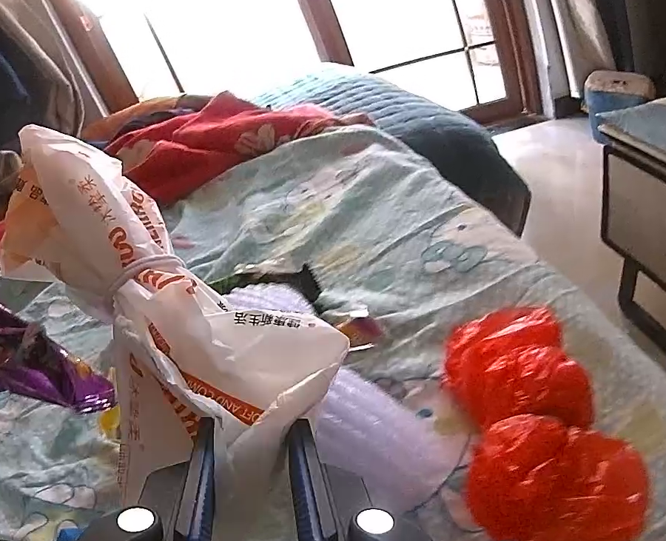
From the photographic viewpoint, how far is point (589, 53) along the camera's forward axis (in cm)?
150.5

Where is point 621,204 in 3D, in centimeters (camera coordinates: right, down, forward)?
(58.8, -14.7, 77.9)

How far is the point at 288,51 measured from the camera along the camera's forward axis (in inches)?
63.26

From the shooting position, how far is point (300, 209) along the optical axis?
1.390ft

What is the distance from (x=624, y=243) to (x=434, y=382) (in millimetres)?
827

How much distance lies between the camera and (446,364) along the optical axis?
22.2cm

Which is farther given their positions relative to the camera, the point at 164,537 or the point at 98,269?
the point at 98,269

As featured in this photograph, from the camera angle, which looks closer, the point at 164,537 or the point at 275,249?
the point at 164,537

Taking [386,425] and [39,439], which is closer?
[386,425]

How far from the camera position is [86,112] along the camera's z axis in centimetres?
134.4

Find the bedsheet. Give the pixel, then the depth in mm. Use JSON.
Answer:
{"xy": [406, 221], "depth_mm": 358}

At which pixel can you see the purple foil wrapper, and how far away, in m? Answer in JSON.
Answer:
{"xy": [36, 362], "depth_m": 0.153}

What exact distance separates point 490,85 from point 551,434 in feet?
6.779

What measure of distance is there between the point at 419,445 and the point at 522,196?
734mm

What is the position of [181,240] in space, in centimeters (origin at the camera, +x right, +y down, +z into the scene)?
(-14.7, -3.2, 42.8)

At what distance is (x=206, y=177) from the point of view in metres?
0.533

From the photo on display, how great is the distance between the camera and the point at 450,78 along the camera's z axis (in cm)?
183.1

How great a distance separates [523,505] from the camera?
0.130 meters

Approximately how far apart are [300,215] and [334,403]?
0.265 m
